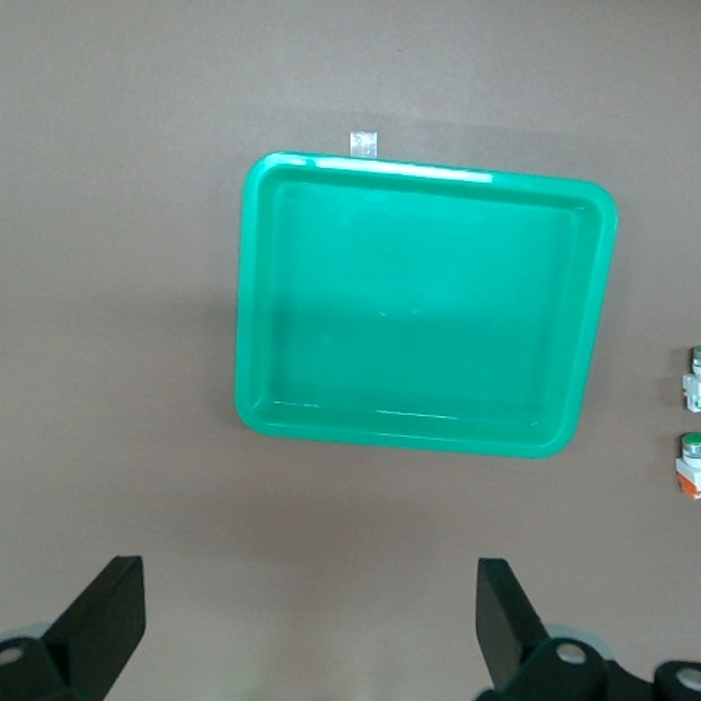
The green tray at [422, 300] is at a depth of 54.6 centimetres.
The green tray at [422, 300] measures 33.1 centimetres across.
